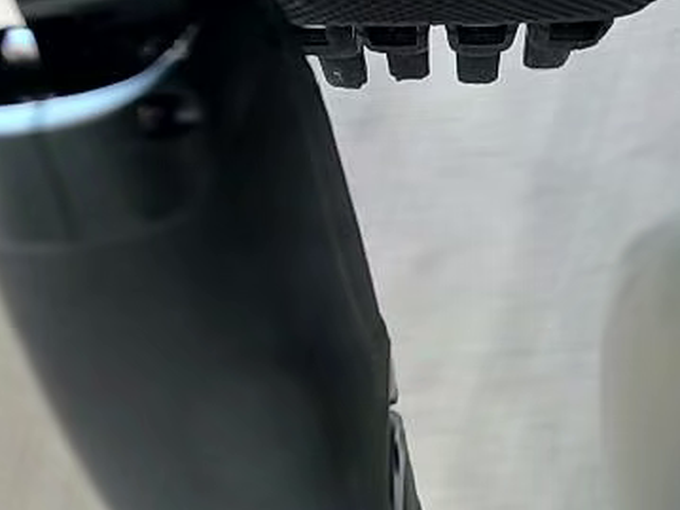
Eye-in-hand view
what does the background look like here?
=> a plain, pale grey-white surface
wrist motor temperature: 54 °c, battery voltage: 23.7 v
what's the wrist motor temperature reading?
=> the wrist motor temperature is 54 °c.
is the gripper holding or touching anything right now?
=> it doesn't look like it's holding anything, though the view is too close and blurry to be certain.
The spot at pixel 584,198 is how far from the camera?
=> 605 millimeters
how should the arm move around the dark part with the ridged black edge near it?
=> move slowly and keep clear of the ridged edge so nothing snags or scrapes.
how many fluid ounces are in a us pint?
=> 16 us fluid ounces
